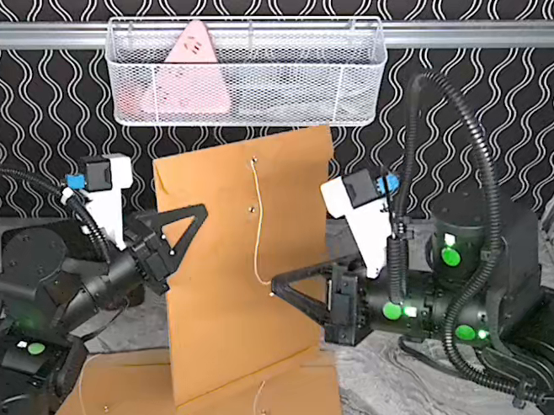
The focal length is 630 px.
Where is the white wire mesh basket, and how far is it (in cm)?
(338, 71), 86.3 cm
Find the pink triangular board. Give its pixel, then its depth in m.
(190, 81), 0.880 m
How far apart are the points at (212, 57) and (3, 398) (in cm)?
58.8
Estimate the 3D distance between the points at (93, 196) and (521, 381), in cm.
40.9
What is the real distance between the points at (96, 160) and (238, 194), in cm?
17.8
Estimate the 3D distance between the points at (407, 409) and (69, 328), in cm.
58.3
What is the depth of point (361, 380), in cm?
100.8
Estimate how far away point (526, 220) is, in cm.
42.2
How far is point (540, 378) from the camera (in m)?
0.430
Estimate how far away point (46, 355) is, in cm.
58.9
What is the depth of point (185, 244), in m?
0.675
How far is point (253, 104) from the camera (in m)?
0.910
